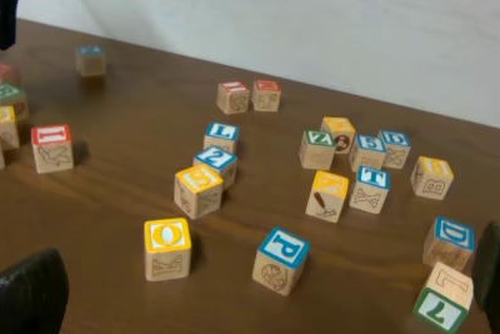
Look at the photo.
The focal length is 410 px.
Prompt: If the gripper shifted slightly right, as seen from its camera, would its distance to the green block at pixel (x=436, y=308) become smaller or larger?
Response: smaller

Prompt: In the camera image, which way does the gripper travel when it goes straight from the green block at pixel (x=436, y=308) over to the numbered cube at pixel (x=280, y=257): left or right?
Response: left

